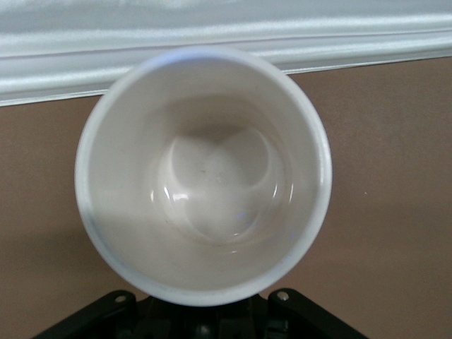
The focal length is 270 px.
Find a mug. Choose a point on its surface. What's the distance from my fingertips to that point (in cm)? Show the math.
Where the fingertips would meet: at (209, 270), depth ≈ 16.4 cm
Mug: at (203, 176), depth ≈ 19.1 cm
Forward = object depth − fingertip depth = 19.1 − 16.4 = 2.7 cm
Right of the fingertips ≈ -0.6 cm
Down from the fingertips ≈ -5.5 cm
Total distance = √(forward² + right² + down²) = √(2.7² + (-0.6)² + (-5.5)²) = 6.2 cm
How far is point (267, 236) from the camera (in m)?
0.153
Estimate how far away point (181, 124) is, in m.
0.172
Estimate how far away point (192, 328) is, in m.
0.106
